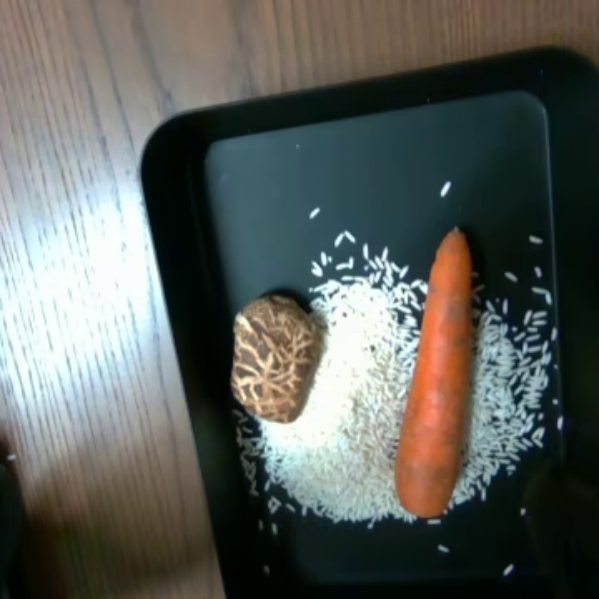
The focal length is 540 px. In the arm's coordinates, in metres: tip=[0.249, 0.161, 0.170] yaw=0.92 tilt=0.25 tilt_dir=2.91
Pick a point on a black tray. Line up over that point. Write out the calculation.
Black tray: pixel (496, 123)
Where the gripper would land: (310, 289)
Error right in the image ~ 0.080 m
Error up in the image ~ 0.078 m
Image right, in the arm's axes = (cos(yaw), sin(yaw)) = (cos(0.92), sin(0.92)) = (0.606, 0.796)
Image up, in the arm's axes = (-sin(yaw), cos(yaw)) = (-0.796, 0.606)
Move = error right * image right + error up * image up = 0.080 * (0.606, 0.796) + 0.078 * (-0.796, 0.606) = (-0.014, 0.111) m
Goal = tip + move = (0.249, 0.161) + (-0.014, 0.111) = (0.235, 0.272) m
Length of the move = sqrt((-0.014)**2 + 0.111**2) = 0.112 m
Lined up to begin with (within 0.02 m)? 0.112 >= 0.02, so no
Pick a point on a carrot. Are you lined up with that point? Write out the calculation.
Carrot: pixel (433, 421)
Where the gripper would land: (310, 289)
Error right in the image ~ 0.059 m
Error up in the image ~ -0.056 m
Image right, in the arm's axes = (cos(yaw), sin(yaw)) = (cos(0.92), sin(0.92)) = (0.606, 0.796)
Image up, in the arm's axes = (-sin(yaw), cos(yaw)) = (-0.796, 0.606)
Move = error right * image right + error up * image up = 0.059 * (0.606, 0.796) + (-0.056) * (-0.796, 0.606) = (0.080, 0.013) m
Goal = tip + move = (0.249, 0.161) + (0.080, 0.013) = (0.329, 0.174) m
Length of the move = sqrt(0.080**2 + 0.013**2) = 0.081 m
Lined up (within 0.02 m)? 0.081 >= 0.02, so no
